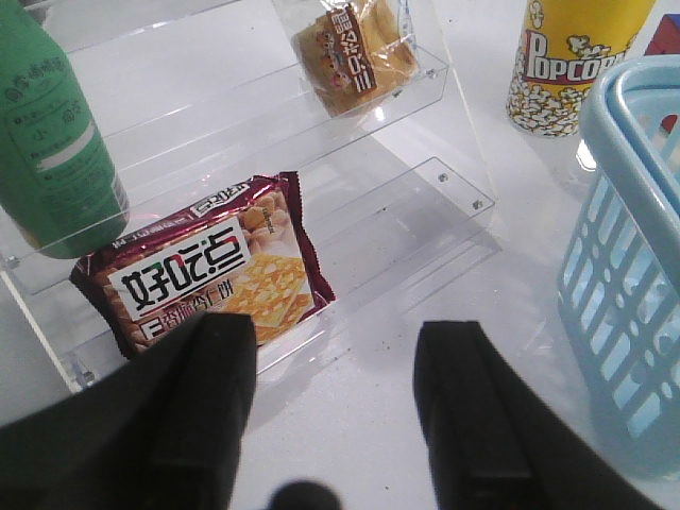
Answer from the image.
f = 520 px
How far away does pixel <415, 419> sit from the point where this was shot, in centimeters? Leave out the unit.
36.3
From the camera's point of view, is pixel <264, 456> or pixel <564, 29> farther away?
pixel <564, 29>
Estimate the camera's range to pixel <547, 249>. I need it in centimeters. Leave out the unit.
46.1
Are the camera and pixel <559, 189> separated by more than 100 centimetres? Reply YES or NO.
NO
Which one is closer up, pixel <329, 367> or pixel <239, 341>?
pixel <239, 341>
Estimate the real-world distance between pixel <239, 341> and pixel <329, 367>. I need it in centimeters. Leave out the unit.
29.5
